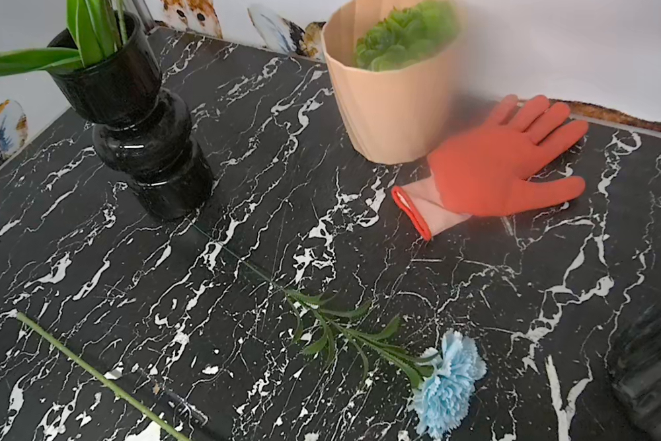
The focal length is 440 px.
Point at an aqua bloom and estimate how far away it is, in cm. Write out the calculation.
Pixel: (440, 400)
Edges: (424, 433), (468, 338)
Span in the image = √((468 - 424)² + (433 - 338)²) = 105 px
Physical span ≈ 7.0 cm
Depth = focal length · physical span / span in the image = 440 · 7.0 / 105 = 29.3 cm
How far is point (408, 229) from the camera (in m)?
0.45
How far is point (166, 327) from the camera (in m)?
0.44
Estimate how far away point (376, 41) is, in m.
0.43
